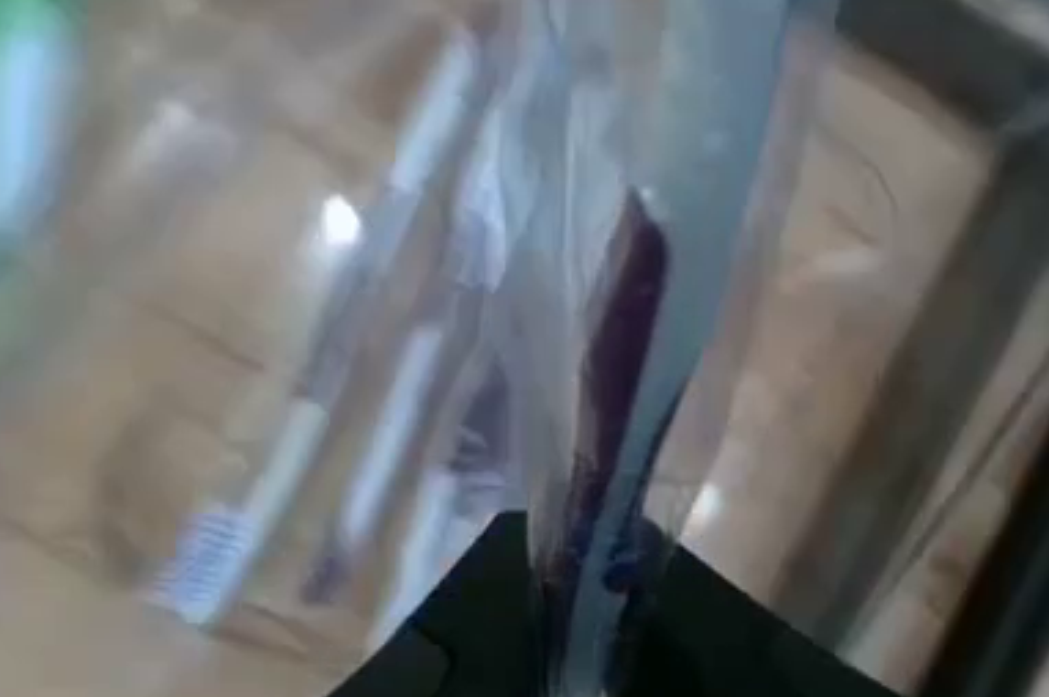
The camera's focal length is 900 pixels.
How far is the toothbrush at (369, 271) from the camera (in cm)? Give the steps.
Physical size ~ 17.3 cm
Edges: (183, 616), (482, 63)
Size in pixels = sqrt((482 - 183)**2 + (616 - 63)**2) = 629 px
Depth = focal length * physical size / size in pixels = 900 * 17.3 / 629 = 24.8 cm
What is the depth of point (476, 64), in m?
0.246
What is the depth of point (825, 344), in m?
0.266
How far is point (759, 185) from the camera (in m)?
0.263
